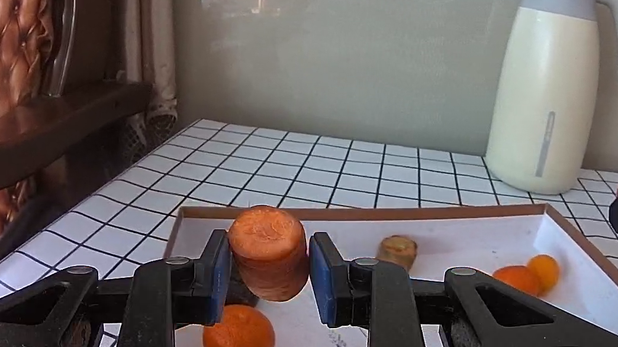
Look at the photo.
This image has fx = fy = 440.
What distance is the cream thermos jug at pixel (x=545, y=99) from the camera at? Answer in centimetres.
43.3 centimetres
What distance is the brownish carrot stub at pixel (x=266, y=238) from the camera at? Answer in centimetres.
13.7 centimetres
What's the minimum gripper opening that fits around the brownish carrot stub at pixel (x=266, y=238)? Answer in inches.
0.9 inches
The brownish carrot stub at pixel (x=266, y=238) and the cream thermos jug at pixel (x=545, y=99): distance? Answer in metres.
0.437 metres
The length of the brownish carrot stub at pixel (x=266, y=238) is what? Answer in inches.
1.3 inches
